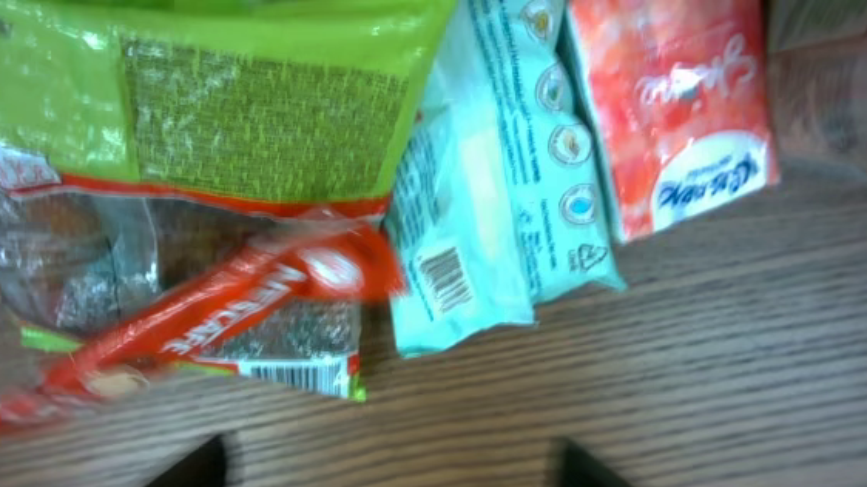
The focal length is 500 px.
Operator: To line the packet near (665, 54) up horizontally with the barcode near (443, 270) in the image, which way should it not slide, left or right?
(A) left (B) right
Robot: B
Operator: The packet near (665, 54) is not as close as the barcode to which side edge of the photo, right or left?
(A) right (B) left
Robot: B
